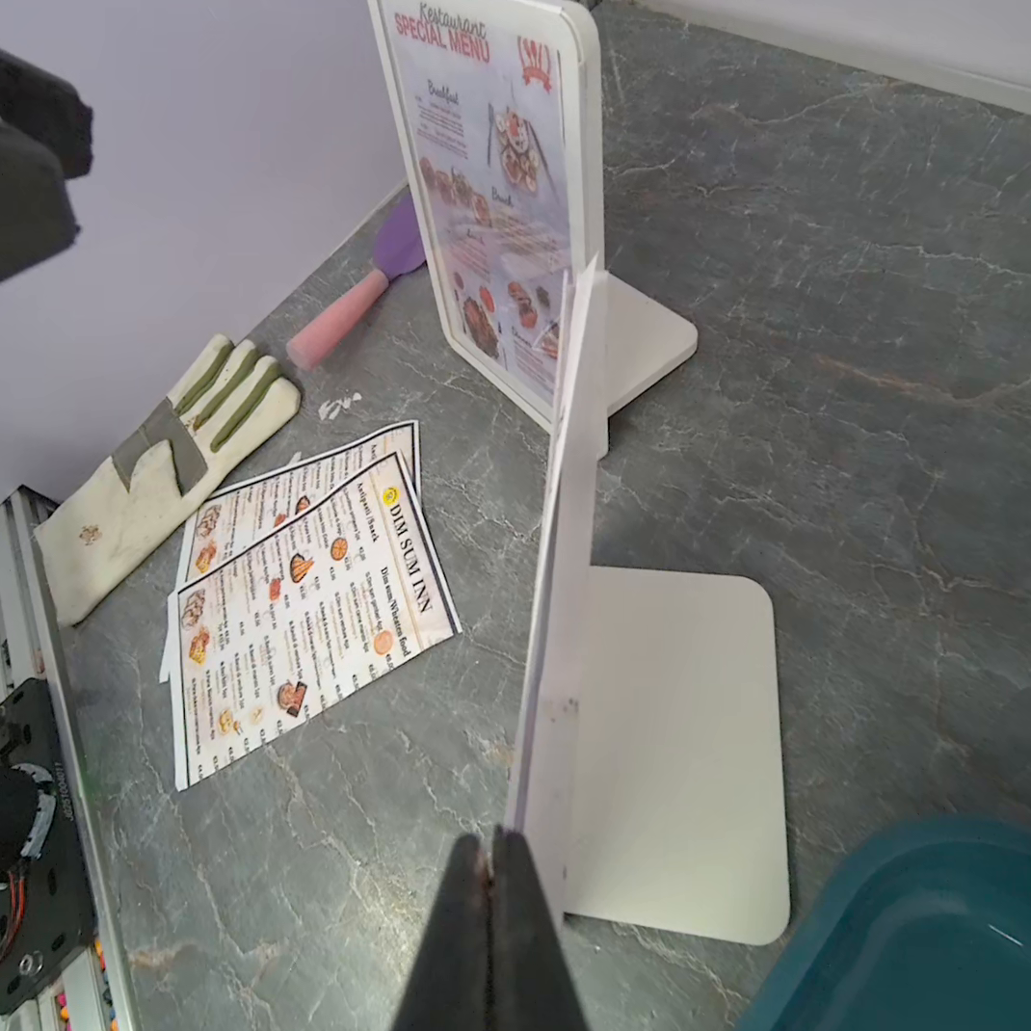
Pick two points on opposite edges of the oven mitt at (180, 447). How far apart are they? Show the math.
Real span: about 26.0 cm
Edges: (46, 577), (272, 359)
Span in pixels = sqrt((272 - 46)^2 + (577 - 359)^2) = 314 px
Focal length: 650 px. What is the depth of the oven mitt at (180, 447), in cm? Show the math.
Depth = focal length * real span / span in pixels = 650 * 26.0 / 314 = 53.8 cm
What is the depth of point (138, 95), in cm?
49.5
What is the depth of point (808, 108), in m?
0.446
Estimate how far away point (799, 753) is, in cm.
28.8
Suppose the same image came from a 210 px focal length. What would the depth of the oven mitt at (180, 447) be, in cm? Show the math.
Depth = focal length * real span / span in pixels = 210 * 26.0 / 314 = 17.4 cm
